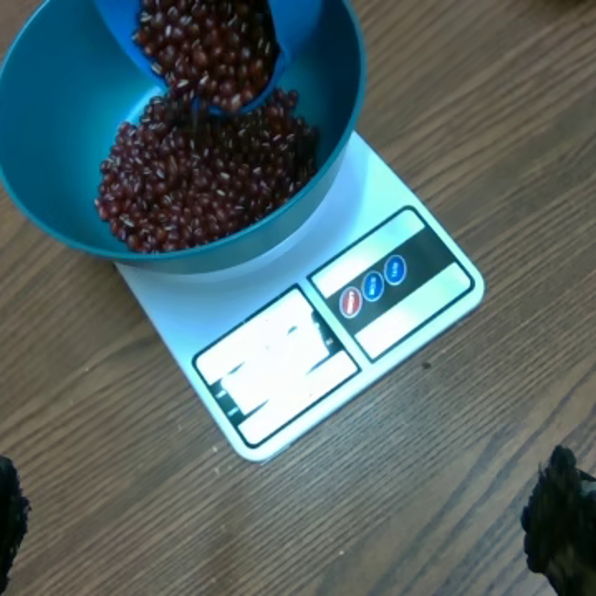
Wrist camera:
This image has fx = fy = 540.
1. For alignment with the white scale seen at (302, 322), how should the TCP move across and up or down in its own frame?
0.3 in to the right / 2.3 in down.
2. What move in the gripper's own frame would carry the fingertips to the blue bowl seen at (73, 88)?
4.3 in to the left / 1.9 in up / 8.8 in forward.
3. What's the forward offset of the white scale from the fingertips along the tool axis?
Roughly 6.7 in.
